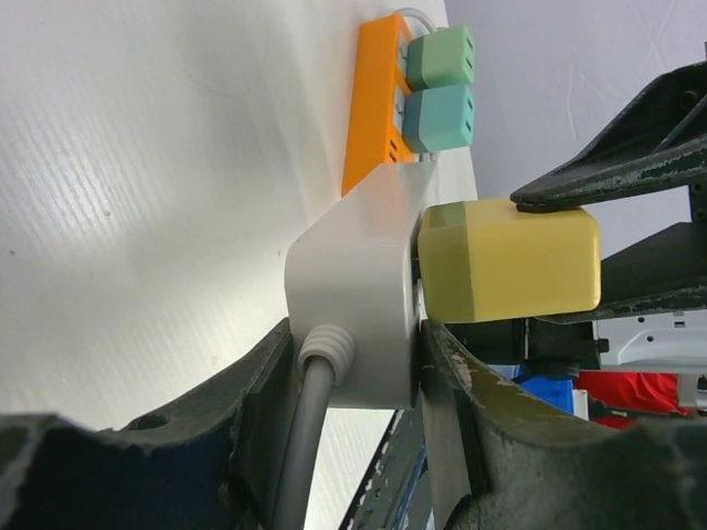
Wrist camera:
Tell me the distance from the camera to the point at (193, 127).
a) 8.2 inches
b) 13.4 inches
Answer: a
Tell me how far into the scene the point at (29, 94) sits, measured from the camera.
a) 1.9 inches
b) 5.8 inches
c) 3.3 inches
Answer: b
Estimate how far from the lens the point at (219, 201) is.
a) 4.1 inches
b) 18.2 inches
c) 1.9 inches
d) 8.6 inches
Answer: d
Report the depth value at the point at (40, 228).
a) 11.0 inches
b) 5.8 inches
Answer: b
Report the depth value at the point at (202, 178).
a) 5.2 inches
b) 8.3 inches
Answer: b
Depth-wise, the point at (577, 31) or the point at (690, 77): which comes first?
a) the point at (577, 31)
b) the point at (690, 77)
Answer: b
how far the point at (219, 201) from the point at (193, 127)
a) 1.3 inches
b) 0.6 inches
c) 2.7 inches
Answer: a
